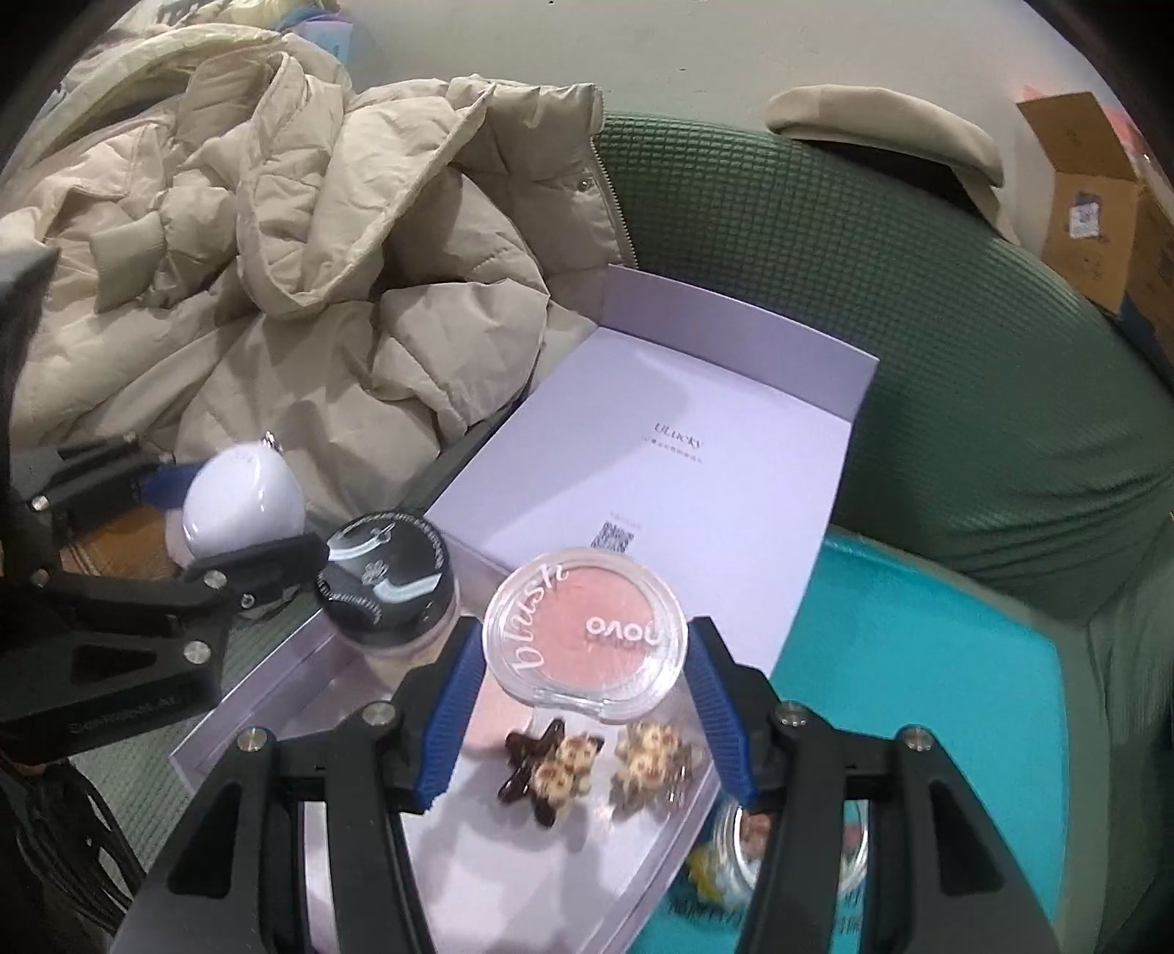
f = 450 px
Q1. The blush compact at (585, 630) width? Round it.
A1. 5 centimeters

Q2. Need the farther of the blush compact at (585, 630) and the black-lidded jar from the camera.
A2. the black-lidded jar

